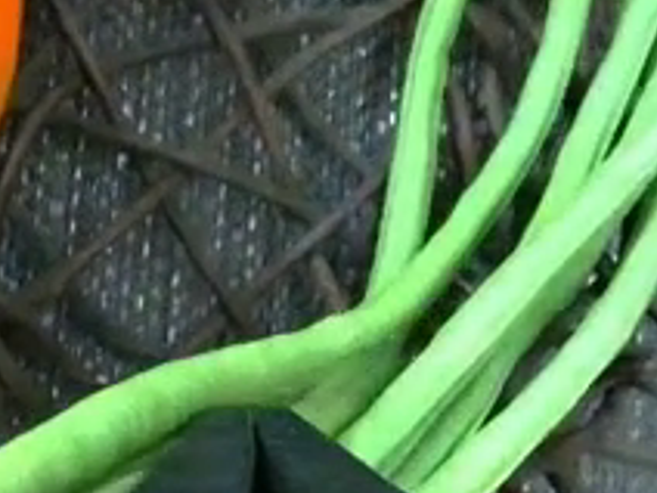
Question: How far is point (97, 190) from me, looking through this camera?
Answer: approximately 17.7 cm

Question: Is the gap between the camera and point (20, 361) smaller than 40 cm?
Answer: yes

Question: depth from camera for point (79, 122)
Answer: approximately 17.6 cm

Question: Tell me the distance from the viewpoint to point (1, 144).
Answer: approximately 17.1 cm

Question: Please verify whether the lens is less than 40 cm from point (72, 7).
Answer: yes

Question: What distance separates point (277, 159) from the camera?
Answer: approximately 19.1 cm

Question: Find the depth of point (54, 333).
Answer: approximately 17.0 cm

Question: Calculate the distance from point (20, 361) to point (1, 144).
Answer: approximately 3.8 cm

